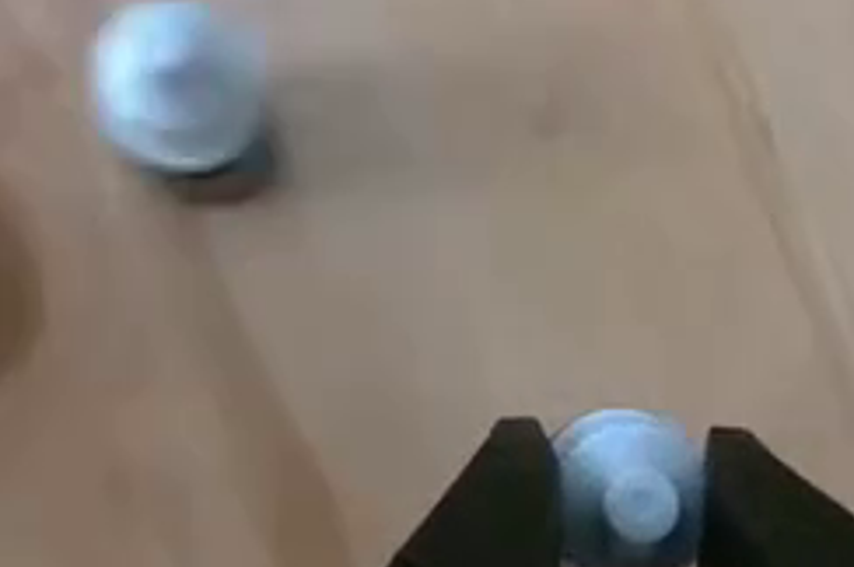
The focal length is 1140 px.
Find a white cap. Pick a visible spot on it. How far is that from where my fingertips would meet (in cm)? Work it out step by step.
Where the fingertips would meet: at (660, 492), depth ≈ 11.0 cm
White cap: at (176, 57), depth ≈ 11.5 cm
Forward = object depth - fingertip depth = 11.5 - 11.0 = 0.5 cm
Right of the fingertips ≈ -4.8 cm
Down from the fingertips ≈ -4.3 cm
Straight-line distance = √(forward² + right² + down²) = √(0.5² + (-4.8)² + (-4.3)²) = 6.5 cm
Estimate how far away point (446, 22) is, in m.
0.169
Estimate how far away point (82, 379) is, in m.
0.155
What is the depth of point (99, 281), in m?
0.156
